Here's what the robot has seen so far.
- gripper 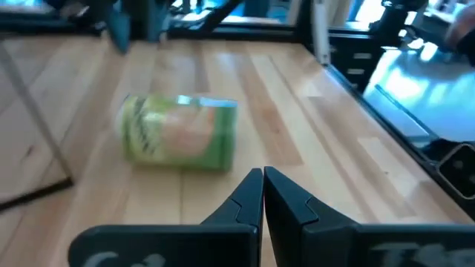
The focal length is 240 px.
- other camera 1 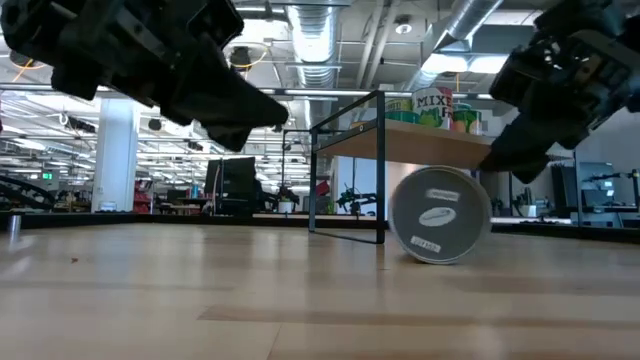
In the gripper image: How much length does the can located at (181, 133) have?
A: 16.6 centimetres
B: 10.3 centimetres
B
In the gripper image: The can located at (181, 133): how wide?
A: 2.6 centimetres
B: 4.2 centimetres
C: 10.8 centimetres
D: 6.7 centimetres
D
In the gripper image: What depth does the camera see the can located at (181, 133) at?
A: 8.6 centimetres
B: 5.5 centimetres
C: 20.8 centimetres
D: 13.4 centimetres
C
